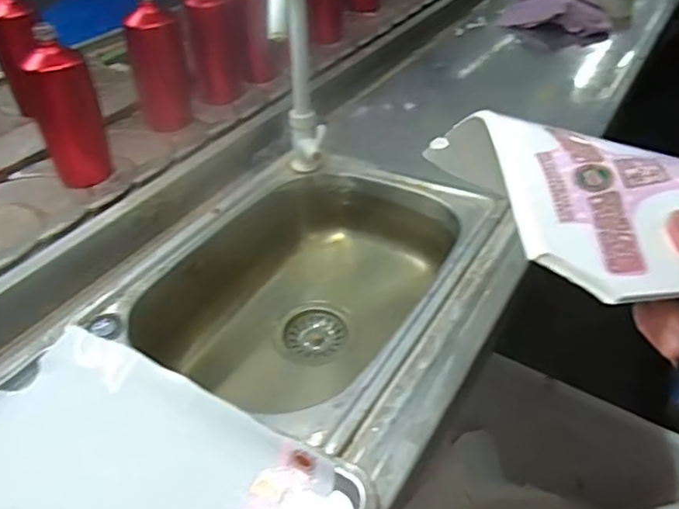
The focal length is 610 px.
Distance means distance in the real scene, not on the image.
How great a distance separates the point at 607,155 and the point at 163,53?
737 millimetres

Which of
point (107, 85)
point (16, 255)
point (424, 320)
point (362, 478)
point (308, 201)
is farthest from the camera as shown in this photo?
point (107, 85)

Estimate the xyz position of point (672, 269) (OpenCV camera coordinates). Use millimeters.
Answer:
(173, 8, 315)

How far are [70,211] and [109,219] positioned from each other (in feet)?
0.223

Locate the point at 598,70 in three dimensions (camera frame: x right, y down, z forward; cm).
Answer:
(57.5, -40.9, 133.7)

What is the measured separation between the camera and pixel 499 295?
662 mm

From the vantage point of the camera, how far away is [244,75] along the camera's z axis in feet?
3.649

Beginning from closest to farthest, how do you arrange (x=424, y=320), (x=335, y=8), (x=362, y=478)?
(x=362, y=478) < (x=424, y=320) < (x=335, y=8)

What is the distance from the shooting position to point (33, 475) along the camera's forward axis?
50.8 cm

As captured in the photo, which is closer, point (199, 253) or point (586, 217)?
point (586, 217)

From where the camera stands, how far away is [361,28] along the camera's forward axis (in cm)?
134.0

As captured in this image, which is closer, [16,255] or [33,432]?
[33,432]

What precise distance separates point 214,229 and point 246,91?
411mm

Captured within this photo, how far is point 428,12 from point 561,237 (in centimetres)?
118.3

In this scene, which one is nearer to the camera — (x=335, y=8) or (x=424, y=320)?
(x=424, y=320)

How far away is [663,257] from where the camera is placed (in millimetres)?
321

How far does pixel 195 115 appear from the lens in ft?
3.313

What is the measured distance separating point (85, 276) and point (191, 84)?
0.395 m

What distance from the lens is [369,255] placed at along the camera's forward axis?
0.913m

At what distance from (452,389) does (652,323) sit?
256 mm

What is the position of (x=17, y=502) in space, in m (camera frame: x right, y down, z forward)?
(-0.256, 0.197, 0.494)

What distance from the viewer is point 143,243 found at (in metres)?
0.815

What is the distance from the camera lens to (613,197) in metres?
0.350
